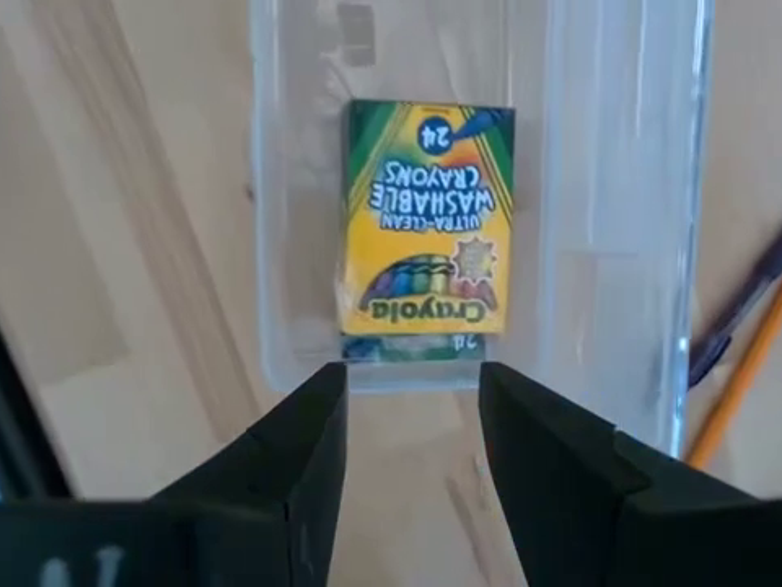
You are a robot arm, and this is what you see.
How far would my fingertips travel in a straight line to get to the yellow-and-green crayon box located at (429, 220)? 12.8 cm, roughly.
